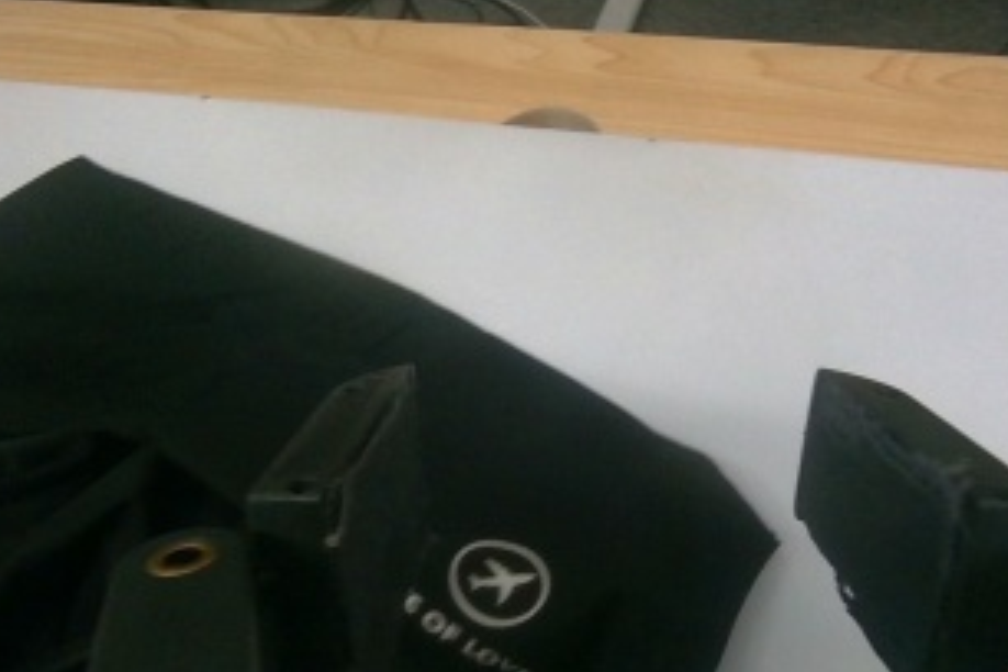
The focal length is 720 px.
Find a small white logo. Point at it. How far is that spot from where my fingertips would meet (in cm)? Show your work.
Where the fingertips would meet: at (595, 426), depth ≈ 11.2 cm
Small white logo: at (499, 574), depth ≈ 17.4 cm
Forward = object depth − fingertip depth = 17.4 − 11.2 = 6.2 cm
Right of the fingertips ≈ -1.9 cm
Down from the fingertips ≈ 4.0 cm
Total distance = √(forward² + right² + down²) = √(6.2² + (-1.9)² + 4.0²) = 7.6 cm
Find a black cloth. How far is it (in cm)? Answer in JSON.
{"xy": [100, 344], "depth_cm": 23.6}
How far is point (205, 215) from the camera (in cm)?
27.0
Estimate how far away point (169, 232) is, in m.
0.27
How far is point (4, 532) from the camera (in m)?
0.20
